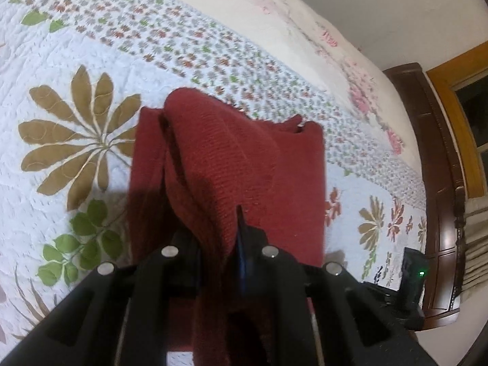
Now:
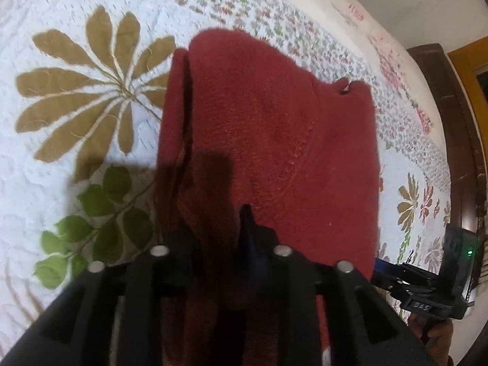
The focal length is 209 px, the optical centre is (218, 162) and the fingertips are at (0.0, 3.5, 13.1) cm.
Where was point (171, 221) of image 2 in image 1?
[140, 239]
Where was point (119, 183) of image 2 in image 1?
[99, 212]
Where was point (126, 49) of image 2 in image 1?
[102, 108]
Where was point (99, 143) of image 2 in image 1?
[84, 183]
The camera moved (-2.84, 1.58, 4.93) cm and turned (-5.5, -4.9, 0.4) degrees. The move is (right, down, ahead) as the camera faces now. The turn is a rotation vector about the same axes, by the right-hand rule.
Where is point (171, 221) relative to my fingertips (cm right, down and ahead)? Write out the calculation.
Match in image 1: (140, 239)
Lens distortion: too large to triangulate
Depth by eye ≈ 12.6 cm
Right of the camera ≈ -3.0 cm
Down from the camera ≈ 3.7 cm
Offset = (right, down, depth) - fingertips = (-3.0, 3.7, 12.6) - (0.0, 3.5, 13.1) = (-3.0, 0.2, -0.5) cm
Between the fingers? maybe
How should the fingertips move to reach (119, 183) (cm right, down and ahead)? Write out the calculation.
Match in image 1: (99, 212)
Lens distortion: too large to triangulate
Depth by eye ≈ 12.1 cm
Right of the camera ≈ -6.2 cm
Down from the camera ≈ 1.3 cm
Offset = (right, down, depth) - fingertips = (-6.2, 1.3, 12.1) - (0.0, 3.5, 13.1) = (-6.2, -2.2, -1.0) cm
Between the fingers? no
